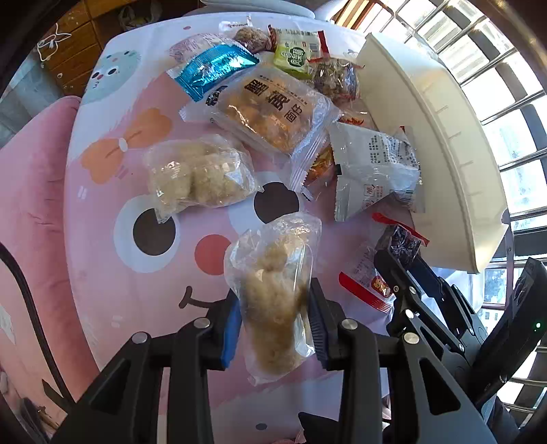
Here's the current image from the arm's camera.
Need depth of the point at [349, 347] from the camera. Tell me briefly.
Close to 2.7 inches.

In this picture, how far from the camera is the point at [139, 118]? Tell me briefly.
6.6 inches, roughly.

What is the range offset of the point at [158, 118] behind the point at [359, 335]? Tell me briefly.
Just about 4.1 inches.

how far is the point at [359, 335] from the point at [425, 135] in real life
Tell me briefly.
Looks like 8.1 inches.

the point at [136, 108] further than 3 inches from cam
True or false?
True

